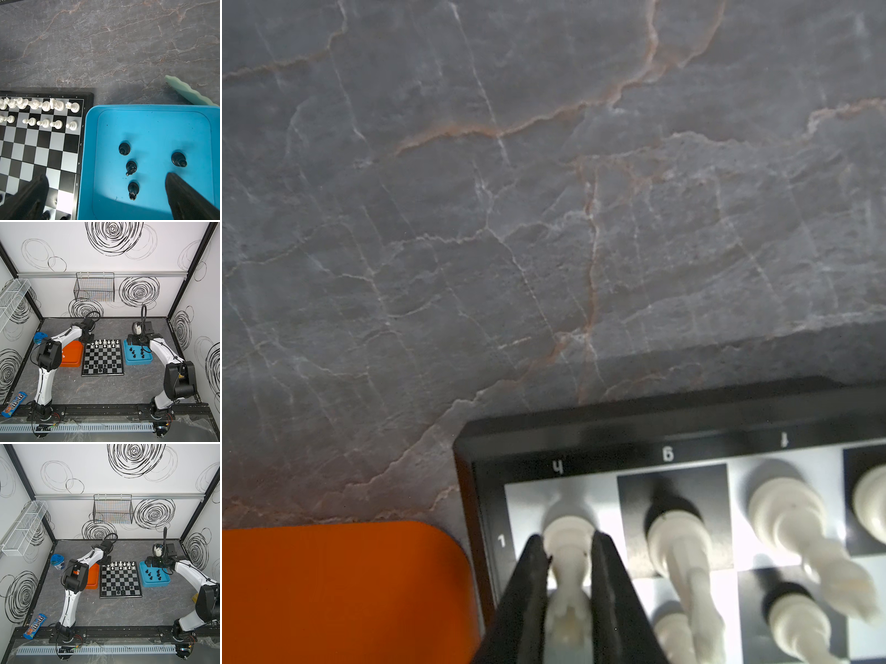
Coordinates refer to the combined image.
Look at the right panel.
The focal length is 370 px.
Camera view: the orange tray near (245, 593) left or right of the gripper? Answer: left
